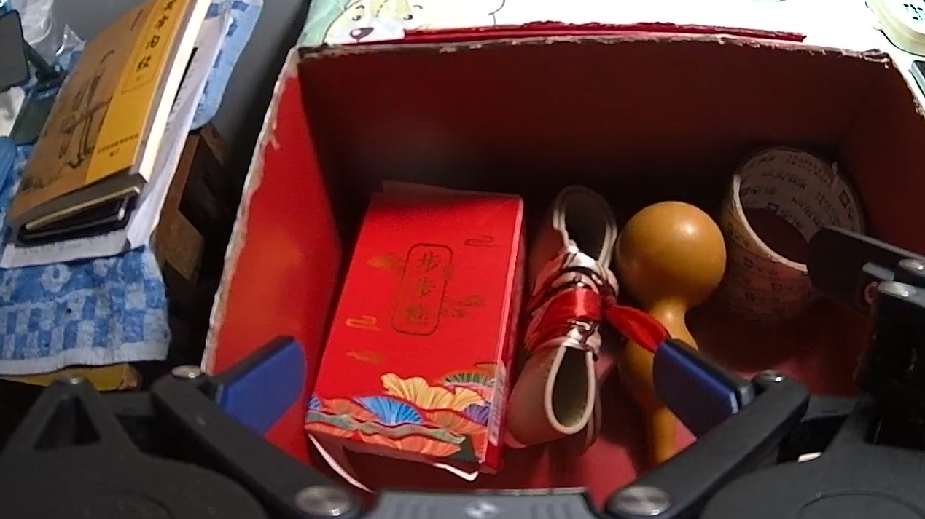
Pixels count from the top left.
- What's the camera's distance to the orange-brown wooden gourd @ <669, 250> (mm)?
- 243 mm or so.
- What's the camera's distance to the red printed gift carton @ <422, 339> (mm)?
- 230 mm or so.
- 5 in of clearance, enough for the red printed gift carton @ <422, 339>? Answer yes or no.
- Yes.
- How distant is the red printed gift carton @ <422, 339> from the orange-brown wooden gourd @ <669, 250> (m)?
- The distance is about 0.120 m.
